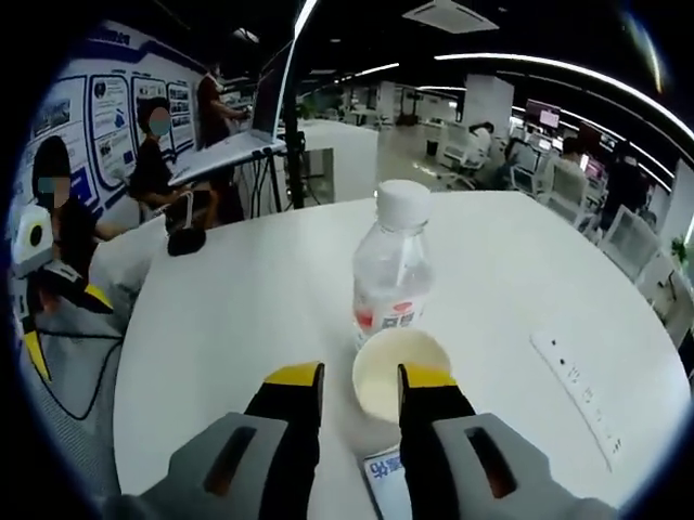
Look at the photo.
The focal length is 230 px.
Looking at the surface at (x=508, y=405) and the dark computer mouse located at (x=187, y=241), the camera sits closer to the surface at (x=508, y=405).
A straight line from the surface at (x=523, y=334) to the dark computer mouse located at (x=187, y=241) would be 24 inches long.
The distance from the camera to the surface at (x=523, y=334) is 9 inches.
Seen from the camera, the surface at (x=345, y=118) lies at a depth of 178 inches.
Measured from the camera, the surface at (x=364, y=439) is 6 inches away.
